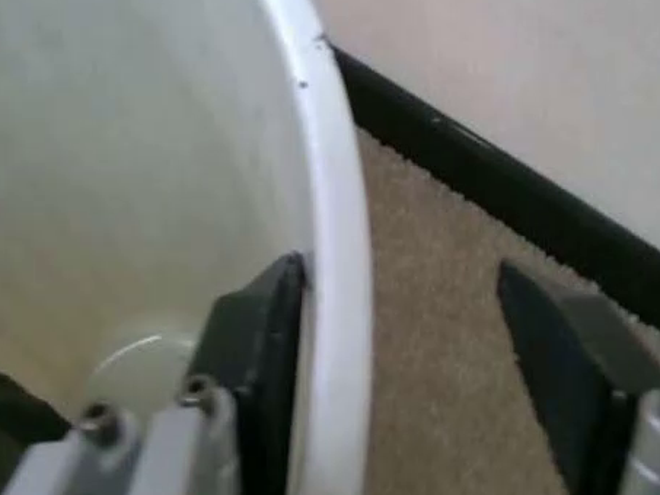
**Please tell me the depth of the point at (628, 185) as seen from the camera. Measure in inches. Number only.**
11.7

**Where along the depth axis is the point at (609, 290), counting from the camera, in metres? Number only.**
0.350

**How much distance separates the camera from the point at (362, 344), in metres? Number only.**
0.108

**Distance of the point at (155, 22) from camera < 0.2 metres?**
Yes.

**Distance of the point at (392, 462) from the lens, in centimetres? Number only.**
32.6

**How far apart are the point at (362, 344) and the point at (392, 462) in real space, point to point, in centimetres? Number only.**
24.1

